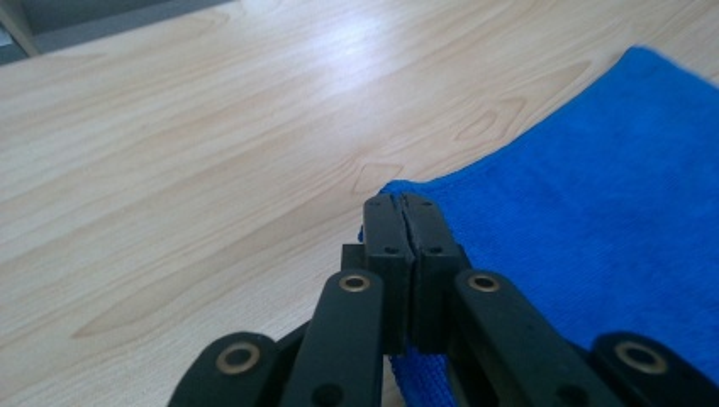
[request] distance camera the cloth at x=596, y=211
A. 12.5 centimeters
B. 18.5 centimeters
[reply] B.
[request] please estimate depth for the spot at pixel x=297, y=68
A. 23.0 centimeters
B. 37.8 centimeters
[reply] A.
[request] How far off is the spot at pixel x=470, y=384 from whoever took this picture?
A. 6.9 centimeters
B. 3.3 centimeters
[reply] A.
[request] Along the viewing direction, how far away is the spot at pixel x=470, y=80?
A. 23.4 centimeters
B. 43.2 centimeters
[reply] A.
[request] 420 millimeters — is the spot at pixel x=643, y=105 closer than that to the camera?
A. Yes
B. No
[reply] A.
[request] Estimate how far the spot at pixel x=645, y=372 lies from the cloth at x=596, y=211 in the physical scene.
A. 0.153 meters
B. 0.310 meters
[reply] A.
